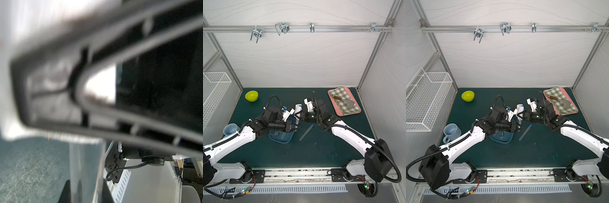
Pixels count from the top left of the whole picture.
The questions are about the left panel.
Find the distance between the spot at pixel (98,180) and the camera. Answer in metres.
0.078 m
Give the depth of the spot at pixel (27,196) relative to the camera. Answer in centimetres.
23.6 cm
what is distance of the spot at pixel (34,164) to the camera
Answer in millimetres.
255 mm
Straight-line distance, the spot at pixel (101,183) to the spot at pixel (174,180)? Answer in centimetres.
86.0 cm
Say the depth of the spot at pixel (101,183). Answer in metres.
0.081 m
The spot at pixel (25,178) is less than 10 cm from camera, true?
no
